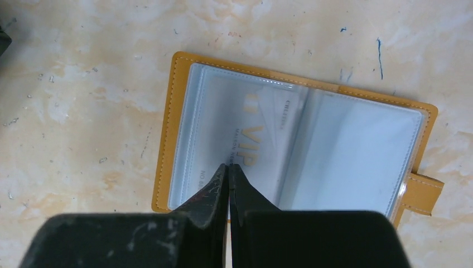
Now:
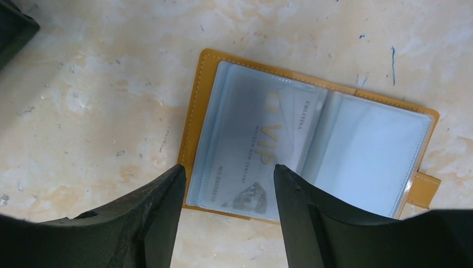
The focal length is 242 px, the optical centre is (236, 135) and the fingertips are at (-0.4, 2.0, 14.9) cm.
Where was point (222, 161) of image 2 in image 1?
[204, 165]
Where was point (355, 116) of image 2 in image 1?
[338, 115]
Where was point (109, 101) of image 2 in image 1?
[88, 109]
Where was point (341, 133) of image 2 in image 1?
[323, 133]
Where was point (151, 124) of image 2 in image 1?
[131, 131]
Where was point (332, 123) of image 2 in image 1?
[313, 123]
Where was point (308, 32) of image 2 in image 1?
[285, 29]
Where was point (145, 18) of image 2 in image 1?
[119, 24]
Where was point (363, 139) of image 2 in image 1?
[349, 139]
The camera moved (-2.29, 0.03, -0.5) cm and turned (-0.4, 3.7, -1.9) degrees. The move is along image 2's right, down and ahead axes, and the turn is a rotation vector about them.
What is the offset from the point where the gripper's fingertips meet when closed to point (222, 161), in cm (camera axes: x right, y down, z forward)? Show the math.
Match in image 1: (204, 165)
Lens distortion: small
Without the rotation = (204, 165) rotated by (0.4, -3.7, 1.9) degrees = (187, 162)
Disparity in x = 187 - 222 = -35 px
Pixels from centre = 187 - 236 = -49 px
Depth = (focal length * move right - pixels from centre * move ahead) / disparity = (242 * (-2.29) - (-49) * (-0.5)) / (-35) = (-554.18 - 24.5) / (-35) = -578.68 / (-35) = 16.5 cm
Right of the camera = (x - centre x) * depth / focal length = (222 - 236) * 16.5 / 242 = -1.0 cm
Down from the camera = (y - centre y) * depth / focal length = (161 - 135) * 16.5 / 242 = 1.8 cm
From the fingertips = (right, down, depth) - fingertips = (-1.0, 1.8, 16.5) - (-0.4, 2.0, 14.9) = (-0.6, -0.2, 1.6) cm
If I closed now, would that point be between the fingertips? maybe
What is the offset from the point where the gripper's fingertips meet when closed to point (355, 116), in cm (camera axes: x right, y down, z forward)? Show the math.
Match in image 1: (338, 115)
Lens distortion: small
Without the rotation = (338, 115) rotated by (0.4, -3.7, 1.9) degrees = (321, 117)
Disparity in x = 321 - 355 = -34 px
Pixels from centre = 321 - 236 = 85 px
Depth = (focal length * move right - pixels from centre * move ahead) / disparity = (242 * (-2.29) - 85 * (-0.5)) / (-34) = (-554.18 - (-42.5)) / (-34) = -511.68 / (-34) = 15.0 cm
Right of the camera = (x - centre x) * depth / focal length = (355 - 236) * 15.0 / 242 = 7.4 cm
Down from the camera = (y - centre y) * depth / focal length = (116 - 135) * 15.0 / 242 = -1.2 cm
From the fingertips = (right, down, depth) - fingertips = (7.4, -1.2, 15.0) - (-0.4, 2.0, 14.9) = (7.8, -3.2, 0.1) cm
If I closed now, would that point be between the fingertips? no
